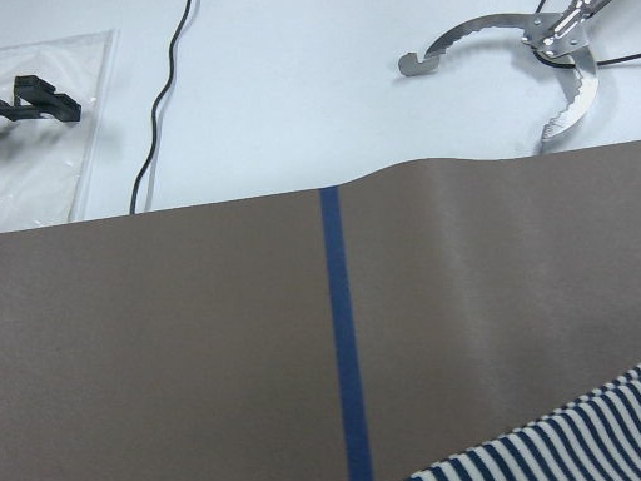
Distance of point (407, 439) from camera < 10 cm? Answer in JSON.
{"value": false}
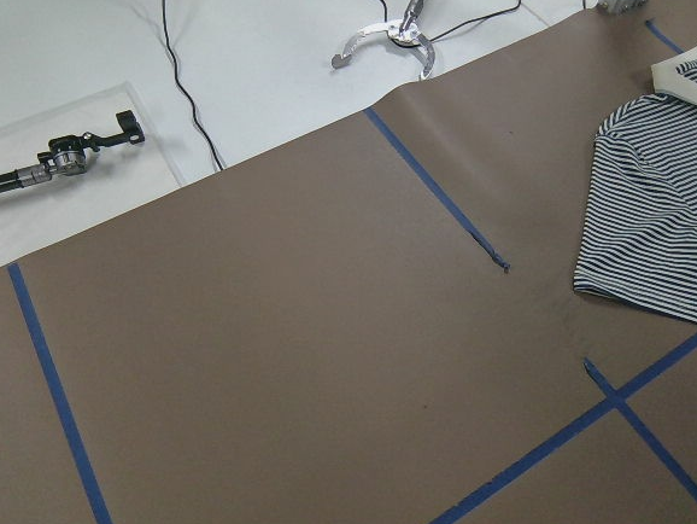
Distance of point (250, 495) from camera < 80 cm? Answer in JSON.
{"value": true}
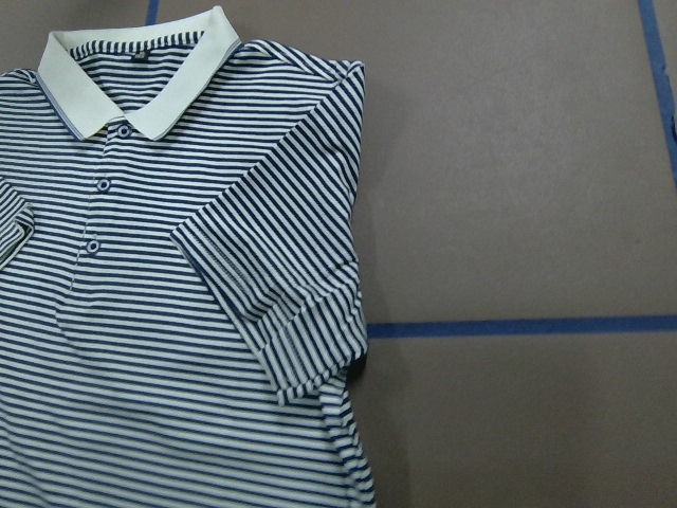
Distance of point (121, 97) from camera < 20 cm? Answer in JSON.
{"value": false}
